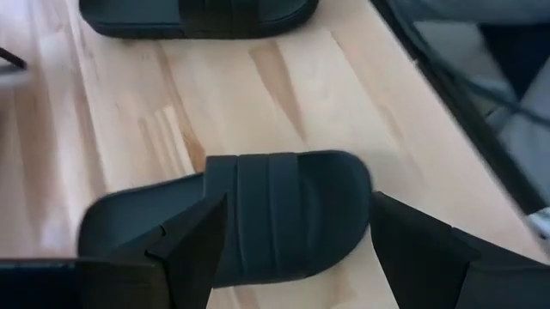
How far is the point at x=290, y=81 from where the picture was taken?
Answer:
0.291 m
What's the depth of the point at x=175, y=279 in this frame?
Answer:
0.064 m
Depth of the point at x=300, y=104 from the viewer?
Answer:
0.283 m
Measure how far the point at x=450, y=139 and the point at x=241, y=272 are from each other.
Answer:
0.219 m
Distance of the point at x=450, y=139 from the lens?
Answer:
0.256 m
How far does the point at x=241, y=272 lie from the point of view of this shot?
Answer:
0.192 m
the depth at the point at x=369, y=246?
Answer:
0.241 m
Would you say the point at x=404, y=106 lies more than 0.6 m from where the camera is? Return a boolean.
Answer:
false
